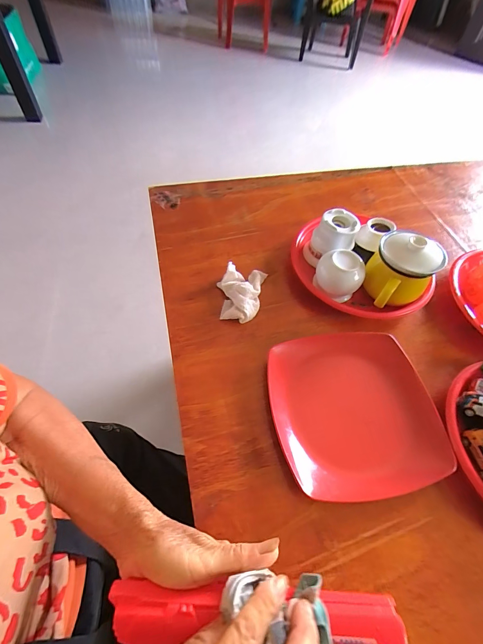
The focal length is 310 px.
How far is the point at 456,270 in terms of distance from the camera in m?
0.550

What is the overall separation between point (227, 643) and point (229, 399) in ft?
0.806

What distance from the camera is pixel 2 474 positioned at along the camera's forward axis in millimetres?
247

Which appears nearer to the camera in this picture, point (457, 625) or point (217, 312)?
point (457, 625)

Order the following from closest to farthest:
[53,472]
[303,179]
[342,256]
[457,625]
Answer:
1. [53,472]
2. [457,625]
3. [342,256]
4. [303,179]

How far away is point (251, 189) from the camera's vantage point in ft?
2.219

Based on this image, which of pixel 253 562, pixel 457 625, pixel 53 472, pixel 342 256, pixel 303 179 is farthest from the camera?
pixel 303 179

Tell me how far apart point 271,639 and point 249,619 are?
0.70 inches

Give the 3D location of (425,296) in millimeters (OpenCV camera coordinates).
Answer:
(290, -40, 489)

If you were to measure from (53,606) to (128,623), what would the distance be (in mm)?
117

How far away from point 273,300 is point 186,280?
0.489 feet

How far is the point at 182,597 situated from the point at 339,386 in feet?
0.955

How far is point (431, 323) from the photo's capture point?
503mm

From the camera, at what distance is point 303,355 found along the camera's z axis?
1.427 feet

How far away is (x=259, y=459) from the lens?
0.374 metres

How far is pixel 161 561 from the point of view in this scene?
223 mm

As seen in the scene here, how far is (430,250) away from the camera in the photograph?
0.447 m

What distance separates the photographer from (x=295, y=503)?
34.9 centimetres

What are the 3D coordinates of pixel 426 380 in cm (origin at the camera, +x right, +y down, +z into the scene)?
(26.6, 8.5, 44.7)

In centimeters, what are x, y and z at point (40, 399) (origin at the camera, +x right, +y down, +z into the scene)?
(-19.5, 7.5, 30.0)

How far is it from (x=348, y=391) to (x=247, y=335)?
0.164 m

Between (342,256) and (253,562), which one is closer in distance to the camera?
(253,562)

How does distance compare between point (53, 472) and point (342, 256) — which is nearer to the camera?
point (53, 472)
